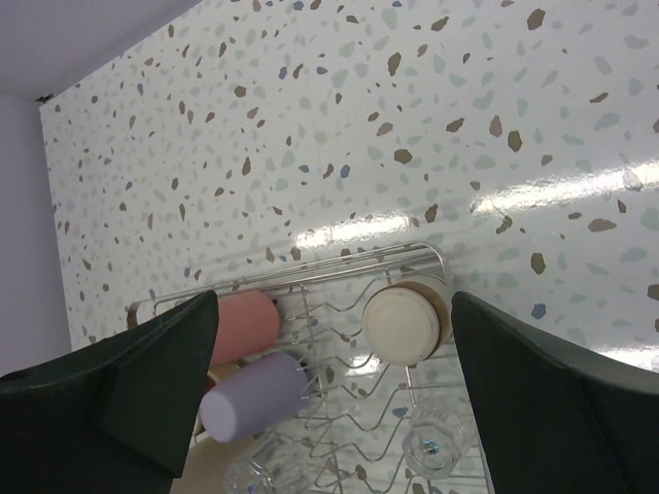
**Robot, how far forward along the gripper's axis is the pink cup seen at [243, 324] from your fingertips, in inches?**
Around 5.6 in

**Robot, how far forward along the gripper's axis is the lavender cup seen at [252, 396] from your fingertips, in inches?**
Around 2.7 in

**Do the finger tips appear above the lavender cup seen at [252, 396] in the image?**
Yes

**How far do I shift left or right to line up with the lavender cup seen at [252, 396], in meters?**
0.084 m to the left

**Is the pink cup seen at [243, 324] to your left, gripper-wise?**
Yes

